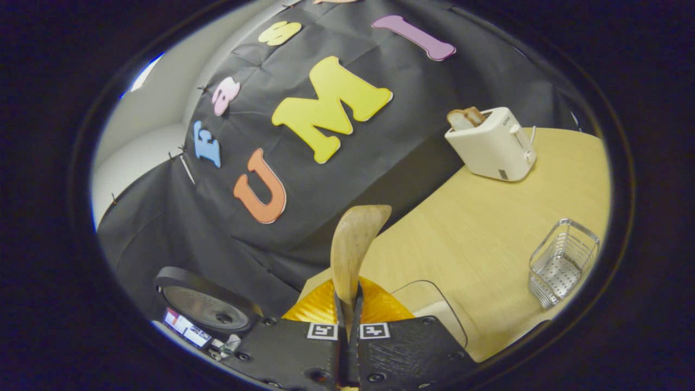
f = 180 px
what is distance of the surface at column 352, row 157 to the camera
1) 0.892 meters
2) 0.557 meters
2

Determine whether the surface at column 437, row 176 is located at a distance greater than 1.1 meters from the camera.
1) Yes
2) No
2

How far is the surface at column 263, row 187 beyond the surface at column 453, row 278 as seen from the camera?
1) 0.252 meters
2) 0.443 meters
2

